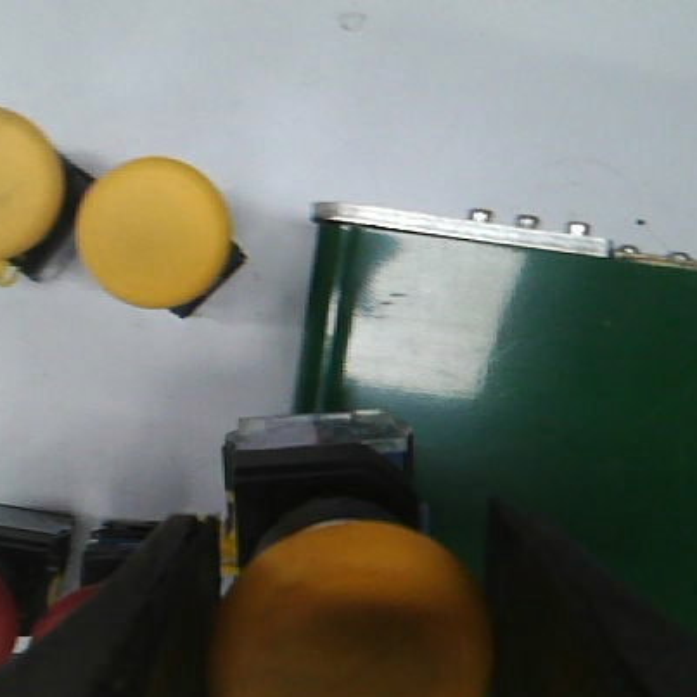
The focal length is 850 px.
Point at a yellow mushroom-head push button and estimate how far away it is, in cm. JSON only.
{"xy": [353, 656], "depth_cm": 10.7}
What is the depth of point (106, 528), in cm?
28.5
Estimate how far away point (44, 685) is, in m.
0.074
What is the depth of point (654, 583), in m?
0.240
